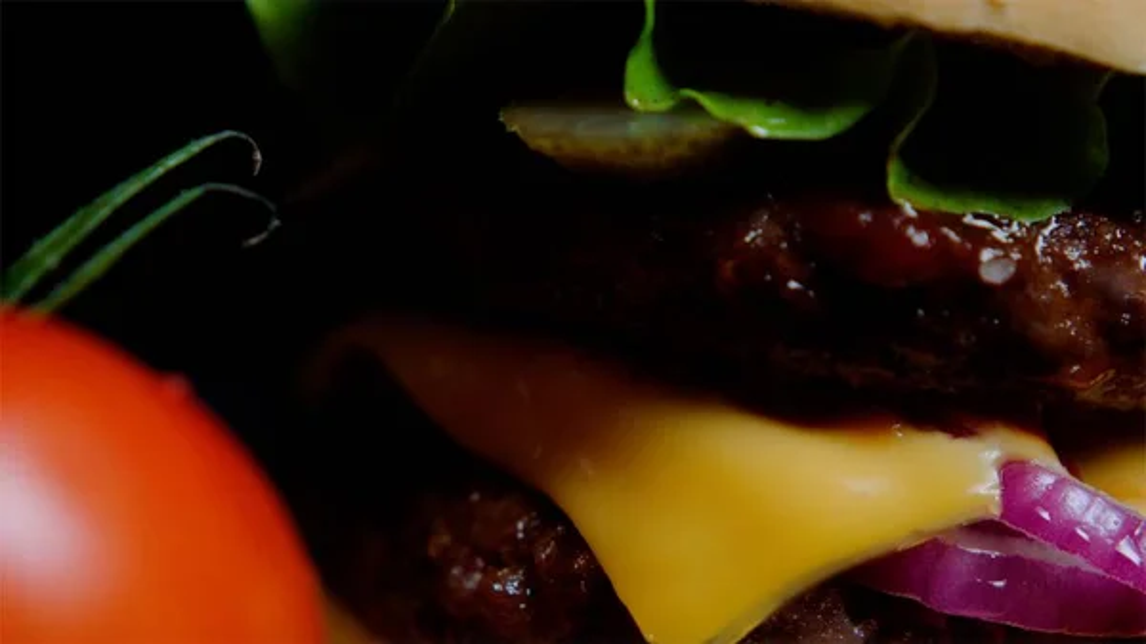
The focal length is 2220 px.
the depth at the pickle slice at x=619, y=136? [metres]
Roughly 0.249 metres.
